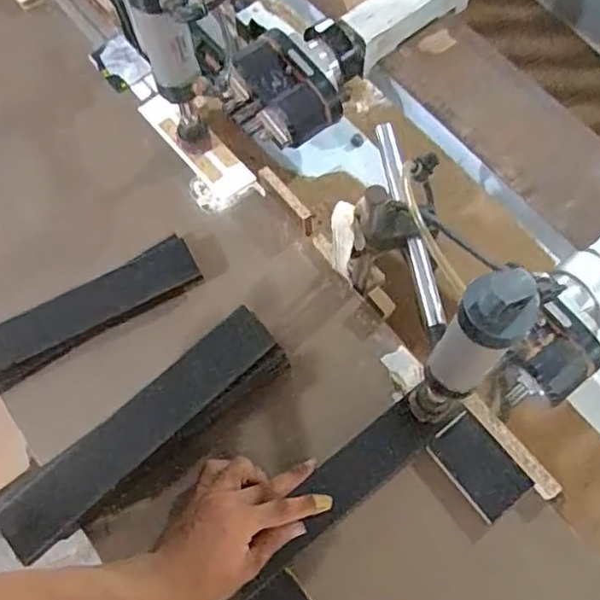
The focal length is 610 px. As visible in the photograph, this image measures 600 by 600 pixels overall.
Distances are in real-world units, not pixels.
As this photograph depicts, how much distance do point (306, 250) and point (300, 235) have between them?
0.037 m

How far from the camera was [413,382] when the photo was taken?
65.8cm

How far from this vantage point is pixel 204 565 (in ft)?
1.765

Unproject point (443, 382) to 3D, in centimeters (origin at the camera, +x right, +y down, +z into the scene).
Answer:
(12.4, 7.2, 52.6)

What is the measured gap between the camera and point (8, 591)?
0.454 meters

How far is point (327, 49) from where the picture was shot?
2.646ft

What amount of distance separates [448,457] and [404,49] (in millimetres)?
576

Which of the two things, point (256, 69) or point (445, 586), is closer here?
point (445, 586)

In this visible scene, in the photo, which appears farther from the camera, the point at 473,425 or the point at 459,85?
the point at 459,85

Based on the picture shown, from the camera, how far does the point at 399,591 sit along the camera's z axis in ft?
1.953

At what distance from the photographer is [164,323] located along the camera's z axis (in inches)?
27.83

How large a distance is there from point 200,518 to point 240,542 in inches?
1.77

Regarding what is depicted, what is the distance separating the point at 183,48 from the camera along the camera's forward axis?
616 mm

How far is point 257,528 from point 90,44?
69.6 cm

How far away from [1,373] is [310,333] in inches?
13.30

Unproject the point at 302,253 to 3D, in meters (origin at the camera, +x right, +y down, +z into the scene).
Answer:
(0.003, -0.055, 0.719)

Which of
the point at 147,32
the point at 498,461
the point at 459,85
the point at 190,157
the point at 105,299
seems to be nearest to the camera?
the point at 147,32

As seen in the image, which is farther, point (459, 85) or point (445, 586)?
point (459, 85)

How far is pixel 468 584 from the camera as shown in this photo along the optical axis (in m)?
0.594

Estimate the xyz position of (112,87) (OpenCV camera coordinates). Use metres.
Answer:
(-0.258, -0.292, 0.846)

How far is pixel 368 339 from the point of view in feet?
2.244

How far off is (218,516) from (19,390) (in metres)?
0.280

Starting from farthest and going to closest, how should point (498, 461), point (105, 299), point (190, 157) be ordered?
point (190, 157) > point (105, 299) > point (498, 461)
